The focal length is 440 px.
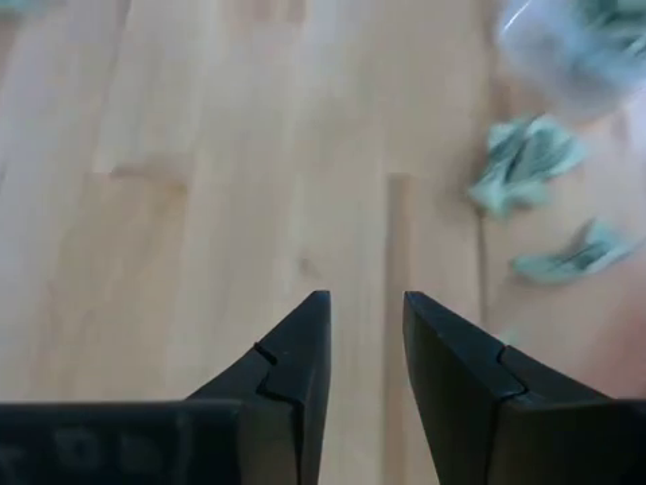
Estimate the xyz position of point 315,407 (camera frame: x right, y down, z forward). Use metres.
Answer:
(-0.001, 0.026, 0.070)

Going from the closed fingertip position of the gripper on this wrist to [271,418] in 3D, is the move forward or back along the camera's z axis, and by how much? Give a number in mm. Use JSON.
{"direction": "back", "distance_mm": 68}

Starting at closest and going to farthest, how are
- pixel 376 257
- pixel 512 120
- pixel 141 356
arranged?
pixel 141 356, pixel 376 257, pixel 512 120

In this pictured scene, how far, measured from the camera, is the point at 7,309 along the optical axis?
173mm

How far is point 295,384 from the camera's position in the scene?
0.209 feet

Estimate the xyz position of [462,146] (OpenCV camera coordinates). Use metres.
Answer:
(0.069, -0.047, 0.214)

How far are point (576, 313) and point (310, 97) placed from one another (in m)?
0.16

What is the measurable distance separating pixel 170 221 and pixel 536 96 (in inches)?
7.65

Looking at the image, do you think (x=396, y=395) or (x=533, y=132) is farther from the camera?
(x=533, y=132)

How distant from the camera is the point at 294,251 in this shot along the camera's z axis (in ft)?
0.62

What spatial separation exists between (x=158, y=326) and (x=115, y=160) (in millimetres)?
76

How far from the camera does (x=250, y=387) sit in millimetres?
62

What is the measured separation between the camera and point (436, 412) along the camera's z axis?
87 millimetres

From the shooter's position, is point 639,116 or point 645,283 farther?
point 639,116

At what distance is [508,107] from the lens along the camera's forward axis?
0.732 feet

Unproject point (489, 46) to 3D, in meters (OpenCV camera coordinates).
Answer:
(0.090, -0.106, 0.234)

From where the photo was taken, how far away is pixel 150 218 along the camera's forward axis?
189 millimetres

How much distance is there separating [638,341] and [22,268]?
0.27m

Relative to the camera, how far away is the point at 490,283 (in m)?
0.19

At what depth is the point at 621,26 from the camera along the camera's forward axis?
22.0 cm

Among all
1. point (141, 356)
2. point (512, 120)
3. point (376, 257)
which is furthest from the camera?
point (512, 120)

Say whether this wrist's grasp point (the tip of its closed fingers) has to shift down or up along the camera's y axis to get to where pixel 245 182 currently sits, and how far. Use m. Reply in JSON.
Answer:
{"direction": "up", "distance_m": 0.045}

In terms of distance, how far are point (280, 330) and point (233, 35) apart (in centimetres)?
18.5

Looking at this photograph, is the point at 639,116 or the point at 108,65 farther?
the point at 639,116

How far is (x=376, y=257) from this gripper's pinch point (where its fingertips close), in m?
0.09

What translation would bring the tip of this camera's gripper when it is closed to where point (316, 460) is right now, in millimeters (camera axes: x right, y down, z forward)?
(-15, 21, -30)

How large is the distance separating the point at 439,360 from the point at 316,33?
193mm
